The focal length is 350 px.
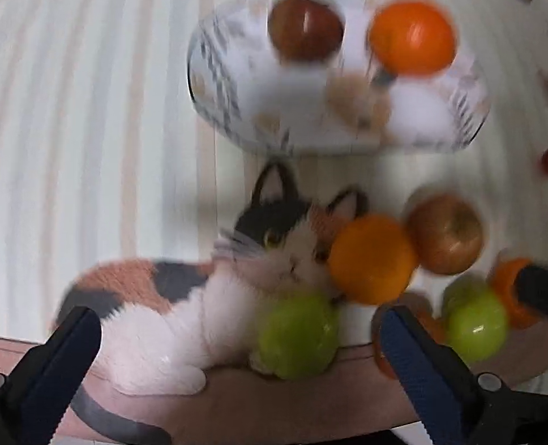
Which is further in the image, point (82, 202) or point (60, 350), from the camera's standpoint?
point (82, 202)

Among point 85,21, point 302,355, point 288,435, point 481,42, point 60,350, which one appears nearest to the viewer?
point 60,350

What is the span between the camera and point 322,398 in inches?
9.75

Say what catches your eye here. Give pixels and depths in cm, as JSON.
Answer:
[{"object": "plate", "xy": [231, 100], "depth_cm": 27.4}, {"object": "cat-print mat", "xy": [146, 293], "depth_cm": 25.2}, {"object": "orange", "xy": [413, 37], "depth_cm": 22.5}, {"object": "green apple", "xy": [297, 336], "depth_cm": 21.4}, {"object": "red apple", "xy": [305, 27], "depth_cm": 23.1}, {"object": "striped counter", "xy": [55, 140], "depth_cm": 26.6}]

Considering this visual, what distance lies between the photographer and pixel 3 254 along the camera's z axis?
0.803ft

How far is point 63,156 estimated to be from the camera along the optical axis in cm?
26.4

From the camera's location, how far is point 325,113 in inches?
10.94

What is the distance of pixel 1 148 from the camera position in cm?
26.0

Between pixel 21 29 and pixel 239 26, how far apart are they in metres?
0.27

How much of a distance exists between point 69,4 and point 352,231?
1.281 feet

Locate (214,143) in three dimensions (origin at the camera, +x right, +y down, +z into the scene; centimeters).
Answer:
(-4.8, -6.5, 27.6)

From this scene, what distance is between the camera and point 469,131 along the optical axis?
0.26 meters

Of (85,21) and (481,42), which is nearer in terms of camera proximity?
(85,21)

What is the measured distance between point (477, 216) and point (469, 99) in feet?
0.41

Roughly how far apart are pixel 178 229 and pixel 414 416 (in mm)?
256

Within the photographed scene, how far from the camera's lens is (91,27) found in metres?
0.29

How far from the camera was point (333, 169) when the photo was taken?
0.28 meters

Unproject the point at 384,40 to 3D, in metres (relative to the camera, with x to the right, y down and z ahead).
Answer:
(0.088, -0.137, 0.232)
